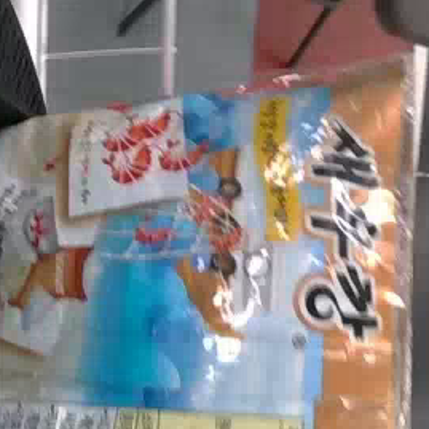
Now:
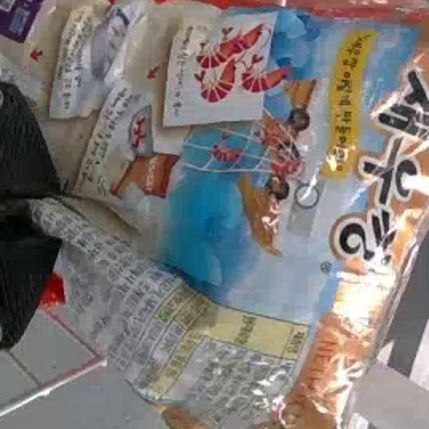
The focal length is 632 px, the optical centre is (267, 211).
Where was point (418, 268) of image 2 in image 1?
out of view
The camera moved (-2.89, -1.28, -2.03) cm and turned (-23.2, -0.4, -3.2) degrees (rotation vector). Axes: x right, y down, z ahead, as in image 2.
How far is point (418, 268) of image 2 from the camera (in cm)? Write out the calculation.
In image 1: out of view, so can't triangulate
Estimated depth ≈ 352.4 cm
